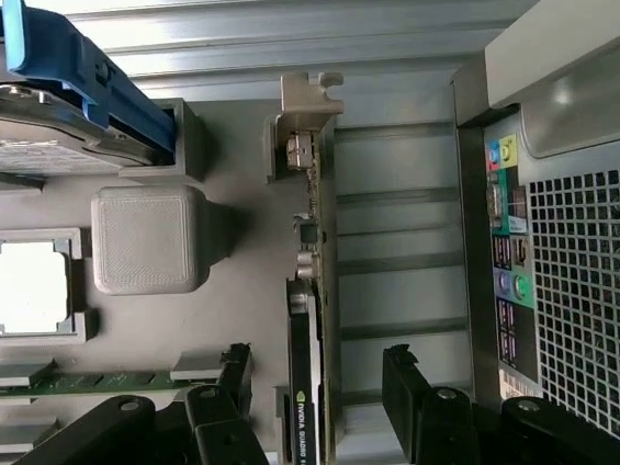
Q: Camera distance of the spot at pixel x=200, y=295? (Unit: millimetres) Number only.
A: 251
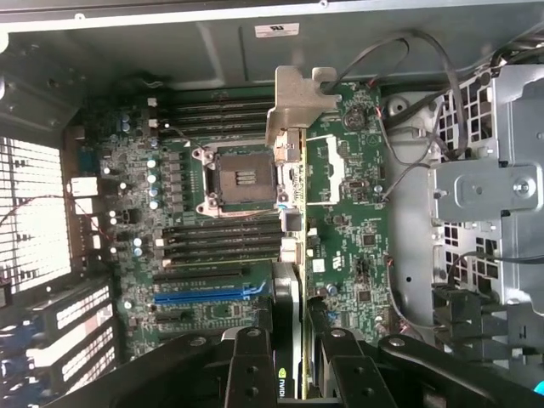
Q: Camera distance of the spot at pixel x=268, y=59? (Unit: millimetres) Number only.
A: 280
